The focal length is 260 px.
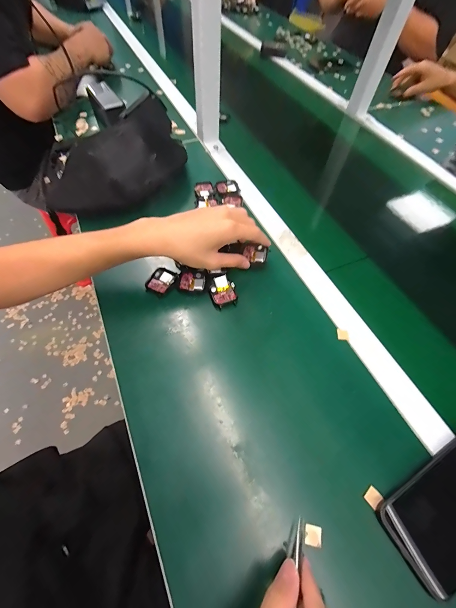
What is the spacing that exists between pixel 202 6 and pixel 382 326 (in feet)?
2.832

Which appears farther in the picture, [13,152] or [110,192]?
[13,152]

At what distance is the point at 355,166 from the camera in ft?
4.390

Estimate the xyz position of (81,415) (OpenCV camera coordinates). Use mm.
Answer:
(-539, 408, 967)

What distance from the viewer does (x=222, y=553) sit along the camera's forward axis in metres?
0.264

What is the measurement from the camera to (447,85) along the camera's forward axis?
798 mm

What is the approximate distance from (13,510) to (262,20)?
1.833 metres

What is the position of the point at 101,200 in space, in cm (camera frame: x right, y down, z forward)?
(-21.3, -17.4, 44.3)

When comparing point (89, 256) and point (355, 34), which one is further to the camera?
point (355, 34)

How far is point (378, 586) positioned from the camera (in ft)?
0.851

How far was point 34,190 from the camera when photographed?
0.816 meters

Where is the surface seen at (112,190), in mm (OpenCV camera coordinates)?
(-190, -187, 433)

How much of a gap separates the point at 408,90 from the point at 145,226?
3.109 ft

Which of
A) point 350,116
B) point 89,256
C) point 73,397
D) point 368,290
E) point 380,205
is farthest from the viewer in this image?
point 380,205

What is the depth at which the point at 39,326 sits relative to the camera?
113.6 centimetres

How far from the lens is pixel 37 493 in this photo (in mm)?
378

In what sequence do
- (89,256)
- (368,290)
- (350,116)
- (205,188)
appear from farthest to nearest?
(368,290), (350,116), (205,188), (89,256)

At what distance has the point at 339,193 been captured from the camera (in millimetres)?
1428

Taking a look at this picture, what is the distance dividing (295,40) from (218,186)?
985 mm

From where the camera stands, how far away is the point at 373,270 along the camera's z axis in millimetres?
896

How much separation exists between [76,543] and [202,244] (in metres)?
0.455

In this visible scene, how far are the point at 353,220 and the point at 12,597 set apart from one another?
166.6 cm

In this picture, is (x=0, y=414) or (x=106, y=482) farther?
(x=0, y=414)
